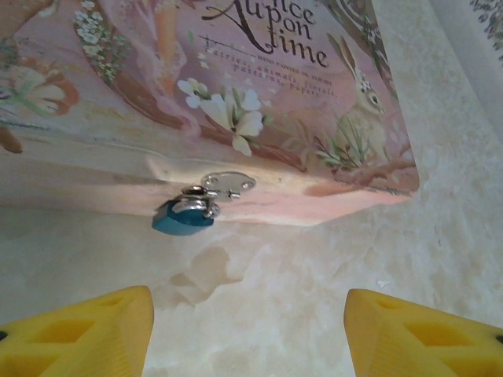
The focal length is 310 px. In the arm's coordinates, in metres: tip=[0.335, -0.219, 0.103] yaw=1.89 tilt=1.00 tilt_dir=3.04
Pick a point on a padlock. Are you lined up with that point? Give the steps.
Padlock: pixel (182, 218)
Spot straight below the gripper: (157, 313)
Error right in the picture ≈ -0.006 m (measured in the arm's xy plane; from this camera angle, the point appears right of the landing spot)
Error up in the picture ≈ 0.040 m
Picture right, in the arm's axes = (cos(yaw), sin(yaw)) = (cos(1.89), sin(1.89)) = (-0.314, 0.949)
Picture up, in the arm's axes = (-sin(yaw), cos(yaw)) = (-0.949, -0.314)
Move = error right × picture right + error up × picture up = -0.006 × (-0.314, 0.949) + 0.040 × (-0.949, -0.314) = (-0.036, -0.018) m
New position = tip + move = (0.335, -0.219) + (-0.036, -0.018) = (0.299, -0.237) m
Length of the move = √((-0.036)² + (-0.018)²) = 0.040 m
Lined up (within 0.02 m)? 0.040 ≥ 0.02, so no
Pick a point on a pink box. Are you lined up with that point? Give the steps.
Pink box: pixel (259, 94)
Spot straight below the gripper: (157, 313)
Error right in the picture ≈ 0.007 m
Error up in the picture ≈ 0.085 m
Picture right, in the arm's axes = (cos(yaw), sin(yaw)) = (cos(1.89), sin(1.89)) = (-0.314, 0.949)
Picture up, in the arm's axes = (-sin(yaw), cos(yaw)) = (-0.949, -0.314)
Move = error right × picture right + error up × picture up = 0.007 × (-0.314, 0.949) + 0.085 × (-0.949, -0.314) = (-0.083, -0.020) m
New position = tip + move = (0.335, -0.219) + (-0.083, -0.020) = (0.252, -0.239) m
Length of the move = √((-0.083)² + (-0.020)²) = 0.085 m
Lined up (within 0.02 m)? 0.085 ≥ 0.02, so no
